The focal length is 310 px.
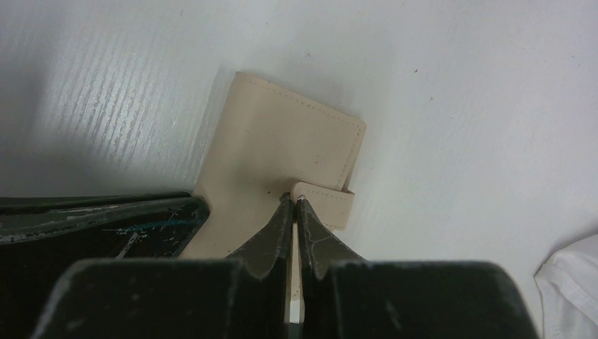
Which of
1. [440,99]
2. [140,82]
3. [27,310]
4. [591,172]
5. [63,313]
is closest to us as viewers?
[63,313]

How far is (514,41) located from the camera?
20.5cm

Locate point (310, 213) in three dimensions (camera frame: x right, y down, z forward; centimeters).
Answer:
(0.5, 1.7, 12.1)

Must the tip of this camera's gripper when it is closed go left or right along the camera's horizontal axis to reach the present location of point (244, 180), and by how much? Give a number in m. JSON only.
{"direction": "left", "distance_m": 0.025}

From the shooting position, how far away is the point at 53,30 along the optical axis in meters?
0.130

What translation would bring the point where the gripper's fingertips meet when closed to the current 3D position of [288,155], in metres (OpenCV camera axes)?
(-0.003, -0.025, 0.004)

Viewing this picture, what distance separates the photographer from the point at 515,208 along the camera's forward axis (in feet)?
0.756

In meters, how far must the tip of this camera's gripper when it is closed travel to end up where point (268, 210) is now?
0.016

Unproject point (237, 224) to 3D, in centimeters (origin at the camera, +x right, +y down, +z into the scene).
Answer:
(-3.1, 2.7, 15.6)

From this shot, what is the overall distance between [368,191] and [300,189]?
0.182ft

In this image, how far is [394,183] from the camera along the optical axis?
0.194 metres

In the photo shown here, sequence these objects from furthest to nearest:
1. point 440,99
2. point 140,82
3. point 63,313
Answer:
point 440,99 > point 140,82 > point 63,313

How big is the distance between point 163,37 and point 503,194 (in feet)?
0.802

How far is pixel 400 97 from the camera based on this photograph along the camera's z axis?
186 millimetres

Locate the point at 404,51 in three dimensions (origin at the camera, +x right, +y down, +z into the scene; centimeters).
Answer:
(6.4, -7.1, 18.2)

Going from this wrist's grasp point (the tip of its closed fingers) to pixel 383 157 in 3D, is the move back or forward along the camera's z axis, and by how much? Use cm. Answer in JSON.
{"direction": "forward", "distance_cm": 3.9}

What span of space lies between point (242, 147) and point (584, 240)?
29.5cm

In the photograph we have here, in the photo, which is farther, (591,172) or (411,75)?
(591,172)

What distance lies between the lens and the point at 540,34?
0.692 feet

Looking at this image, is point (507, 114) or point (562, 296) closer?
point (507, 114)

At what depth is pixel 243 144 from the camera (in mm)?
149

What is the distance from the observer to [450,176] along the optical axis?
207 millimetres

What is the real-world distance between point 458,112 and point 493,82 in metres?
0.035

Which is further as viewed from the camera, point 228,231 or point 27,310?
point 228,231

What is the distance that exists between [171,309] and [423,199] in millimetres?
198

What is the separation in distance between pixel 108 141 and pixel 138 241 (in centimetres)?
5.4

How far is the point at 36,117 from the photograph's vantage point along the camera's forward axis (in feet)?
0.435
